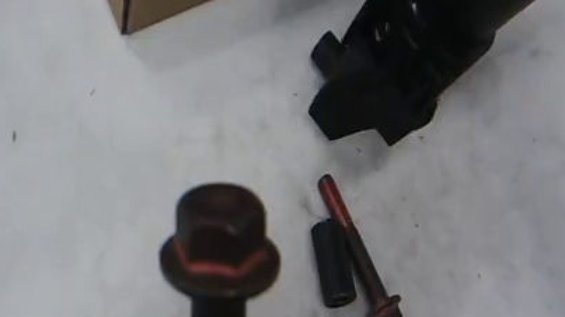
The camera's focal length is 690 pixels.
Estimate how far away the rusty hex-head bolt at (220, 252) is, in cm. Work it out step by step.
Physical span ≈ 1.7 cm
Edges: (220, 184), (220, 298)
Apparent span = 298 − 184 = 114 px
Depth = focal length × physical span ÷ apparent span = 690 × 1.7 ÷ 114 = 10.3 cm
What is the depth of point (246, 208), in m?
0.100
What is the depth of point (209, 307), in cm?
10.1
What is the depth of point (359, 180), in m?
0.386
